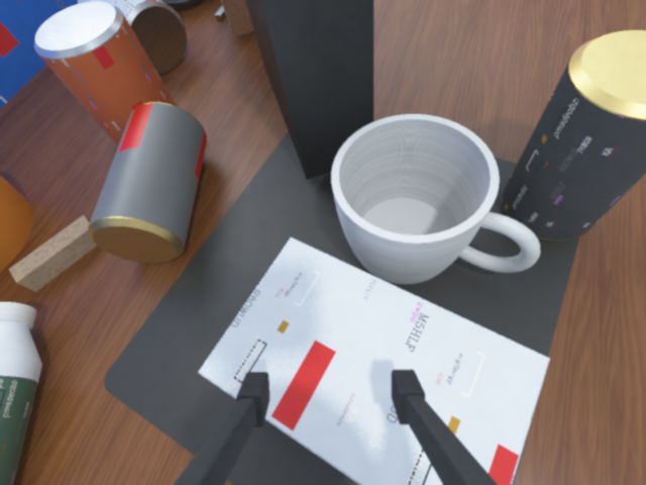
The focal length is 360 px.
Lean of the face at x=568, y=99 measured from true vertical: 0°
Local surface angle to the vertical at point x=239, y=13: 0°
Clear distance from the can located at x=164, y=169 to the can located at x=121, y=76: 10 mm
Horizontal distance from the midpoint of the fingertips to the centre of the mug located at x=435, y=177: 131 mm
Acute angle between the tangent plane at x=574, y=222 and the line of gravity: 0°
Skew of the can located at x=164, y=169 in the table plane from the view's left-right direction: 90°
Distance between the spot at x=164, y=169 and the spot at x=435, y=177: 205 mm
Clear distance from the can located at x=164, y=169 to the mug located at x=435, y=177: 121 mm
